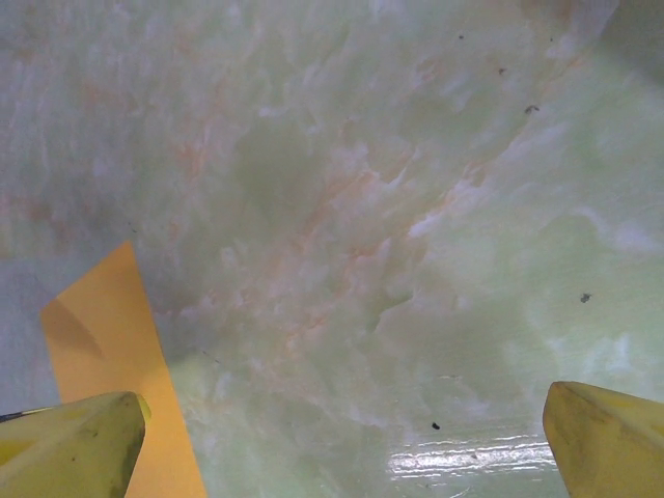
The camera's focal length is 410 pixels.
The distance between the lens and the surface at <28, 281> is 42.1 centimetres.
From the camera, the surface at <63, 142> is more distant than the surface at <382, 129> by 16.9 centimetres.
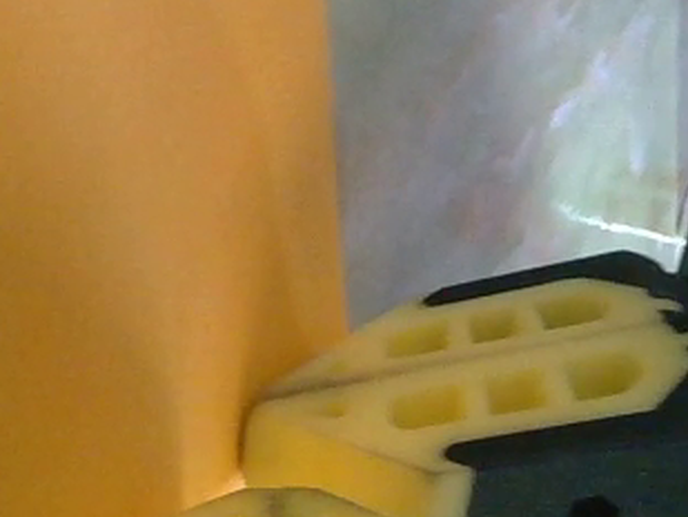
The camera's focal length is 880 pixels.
The distance between the lens and the surface at <528, 10> is 18.6 centimetres.
From the camera, the surface at <455, 244> is more distant than the surface at <620, 489> by 7.8 centimetres.
